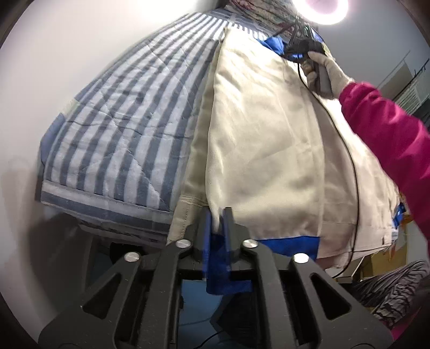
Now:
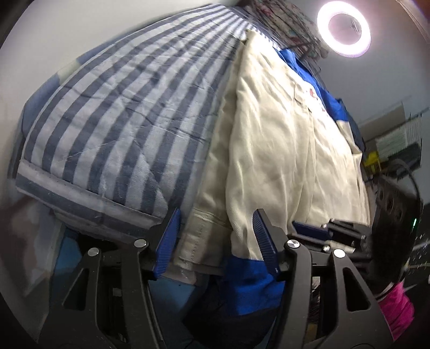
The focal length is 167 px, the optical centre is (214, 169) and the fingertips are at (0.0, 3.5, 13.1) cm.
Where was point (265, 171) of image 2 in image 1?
[253, 150]
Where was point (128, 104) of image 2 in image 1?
[120, 124]
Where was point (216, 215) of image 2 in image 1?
[200, 198]
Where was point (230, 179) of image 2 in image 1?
[208, 163]
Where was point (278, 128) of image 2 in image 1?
[266, 111]
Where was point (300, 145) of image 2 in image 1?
[296, 121]
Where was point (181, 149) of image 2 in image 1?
[167, 149]
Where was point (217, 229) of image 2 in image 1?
[201, 210]
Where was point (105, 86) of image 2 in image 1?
[100, 114]
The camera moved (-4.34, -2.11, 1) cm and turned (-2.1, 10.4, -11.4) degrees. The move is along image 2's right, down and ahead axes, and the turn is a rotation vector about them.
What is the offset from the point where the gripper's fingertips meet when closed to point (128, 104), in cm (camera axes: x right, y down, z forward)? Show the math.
Match in image 1: (120, 124)
Lens distortion: too large to triangulate
Depth by eye ≈ 12.9 cm
Right of the camera ≈ -7.8 cm
Down from the camera ≈ -5.9 cm
Offset = (right, down, depth) − fingertips = (-7.8, -5.9, 12.9) − (0.0, 3.5, 13.1) = (-7.8, -9.4, -0.2) cm
Between the fingers? no
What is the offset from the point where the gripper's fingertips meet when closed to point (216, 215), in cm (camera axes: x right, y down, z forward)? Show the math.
Match in image 1: (200, 198)
Lens distortion: small
With the camera's turn undone = (200, 198) rotated by (2.1, -10.4, 11.4) degrees = (164, 186)
Parallax in x = 164 − 216 = -52 px
Pixels from centre = 164 − 214 = -50 px
Depth = (focal length × move right − pixels from centre × move ahead) / parallax = (167 × (-4.34) − (-50) × 1) / (-52) = (-724.78 − (-50)) / (-52) = -674.78 / (-52) = 13.0 cm
Right of the camera = (x − centre x) × depth / focal length = (216 − 214) × 13.0 / 167 = 0.2 cm
Down from the camera = (y − centre y) × depth / focal length = (215 − 169) × 13.0 / 167 = 3.6 cm
Offset = (right, down, depth) − fingertips = (0.2, 3.6, 13.0) − (0.0, 3.5, 13.1) = (0.2, 0.1, -0.1) cm
Between the fingers? yes
